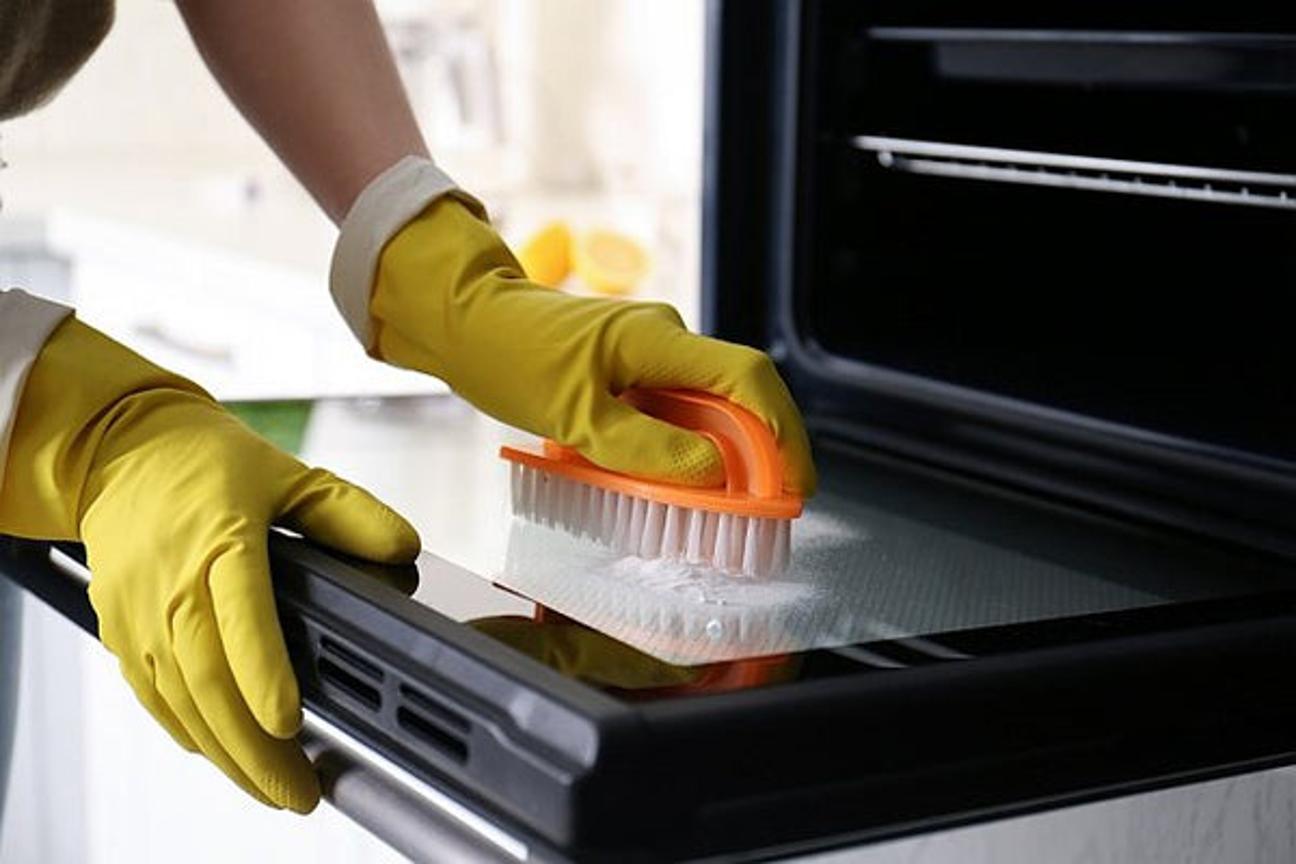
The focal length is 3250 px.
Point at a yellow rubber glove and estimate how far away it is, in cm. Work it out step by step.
Position in the image: (564, 353)
Endpoints: (379, 271), (811, 461)
Span in the image = sqrt((811 - 379)^2 + (461 - 271)^2) = 472 px
Actual span: about 23.2 cm
Distance from the camera = focal length * actual span / span in the image = 3250 * 23.2 / 472 = 159.7 cm
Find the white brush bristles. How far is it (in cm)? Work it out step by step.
Position in the image: (653, 525)
Endpoints: (513, 493), (789, 556)
Span in the image = sqrt((789 - 513)^2 + (556 - 493)^2) = 283 px
Actual span: about 13.0 cm
Distance from the camera = focal length * actual span / span in the image = 3250 * 13.0 / 283 = 149.3 cm
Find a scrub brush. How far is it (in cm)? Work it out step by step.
Position in the image: (664, 506)
Endpoints: (513, 482), (800, 502)
Span in the image = sqrt((800 - 513)^2 + (502 - 482)^2) = 288 px
Actual span: about 13.2 cm
Distance from the camera = focal length * actual span / span in the image = 3250 * 13.2 / 288 = 149.0 cm
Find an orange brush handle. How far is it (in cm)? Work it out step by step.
Position in the image: (703, 420)
Endpoints: (504, 448), (780, 465)
Span in the image = sqrt((780 - 504)^2 + (465 - 448)^2) = 277 px
Actual span: about 12.7 cm
Distance from the camera = focal length * actual span / span in the image = 3250 * 12.7 / 277 = 149.0 cm
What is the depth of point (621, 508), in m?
1.526
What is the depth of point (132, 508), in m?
1.477
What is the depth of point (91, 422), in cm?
154.2
